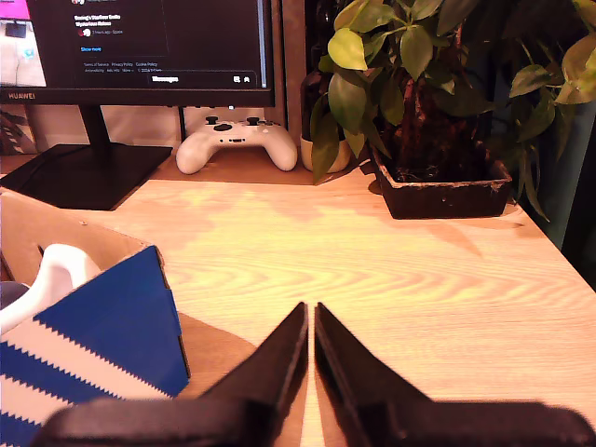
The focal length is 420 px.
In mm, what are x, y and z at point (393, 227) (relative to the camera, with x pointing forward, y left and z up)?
(433, -92, -4)

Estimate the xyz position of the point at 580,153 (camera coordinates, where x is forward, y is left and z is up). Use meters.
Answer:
(0.525, -0.342, 0.087)

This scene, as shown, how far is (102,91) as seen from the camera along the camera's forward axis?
1.469 feet

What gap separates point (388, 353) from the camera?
0.29m

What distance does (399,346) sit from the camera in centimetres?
29.9

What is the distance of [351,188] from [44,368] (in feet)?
1.26

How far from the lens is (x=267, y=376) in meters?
0.09

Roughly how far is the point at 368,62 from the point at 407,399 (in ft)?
1.19

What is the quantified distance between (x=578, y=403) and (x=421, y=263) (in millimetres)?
157

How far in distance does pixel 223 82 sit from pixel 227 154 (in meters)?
0.20

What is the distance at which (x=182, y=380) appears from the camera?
273 millimetres

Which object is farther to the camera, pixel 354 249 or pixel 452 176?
pixel 452 176

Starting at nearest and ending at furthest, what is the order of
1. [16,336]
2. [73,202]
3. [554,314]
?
[16,336]
[554,314]
[73,202]

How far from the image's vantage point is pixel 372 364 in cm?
9.1

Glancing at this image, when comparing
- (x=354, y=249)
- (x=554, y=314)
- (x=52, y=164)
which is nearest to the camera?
(x=554, y=314)

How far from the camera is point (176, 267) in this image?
0.38 meters

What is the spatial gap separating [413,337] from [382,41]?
25.2cm

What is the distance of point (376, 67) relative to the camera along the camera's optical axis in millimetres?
394

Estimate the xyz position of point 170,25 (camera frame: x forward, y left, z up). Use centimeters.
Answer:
(40.8, 12.7, 19.0)

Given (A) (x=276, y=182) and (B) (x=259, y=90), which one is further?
(A) (x=276, y=182)

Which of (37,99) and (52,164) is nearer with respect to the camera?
(37,99)

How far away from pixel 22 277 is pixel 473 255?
38.0 centimetres

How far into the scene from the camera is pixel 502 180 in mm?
423
